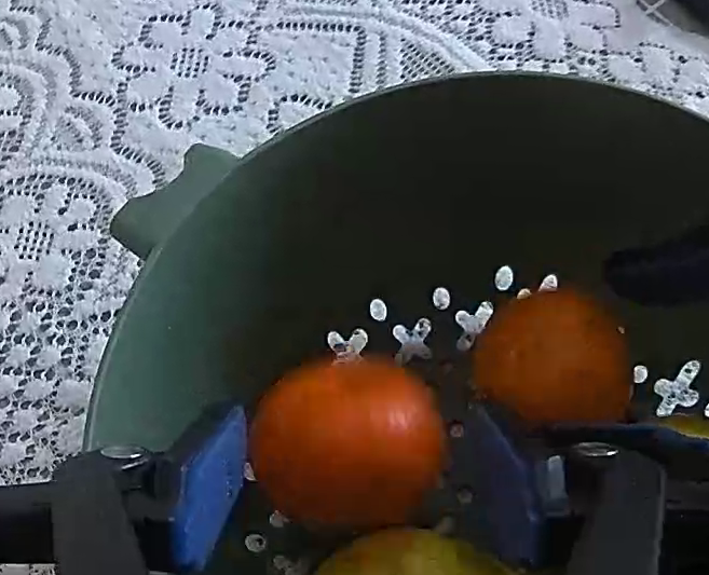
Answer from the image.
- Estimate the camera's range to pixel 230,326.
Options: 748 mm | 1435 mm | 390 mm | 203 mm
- 203 mm
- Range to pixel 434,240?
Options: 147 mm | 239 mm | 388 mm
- 239 mm
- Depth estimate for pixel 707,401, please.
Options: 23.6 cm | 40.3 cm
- 23.6 cm
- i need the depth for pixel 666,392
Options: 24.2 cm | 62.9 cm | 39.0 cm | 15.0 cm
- 24.2 cm
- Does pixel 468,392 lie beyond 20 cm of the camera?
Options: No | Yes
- Yes
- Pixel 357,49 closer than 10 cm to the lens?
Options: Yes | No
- No
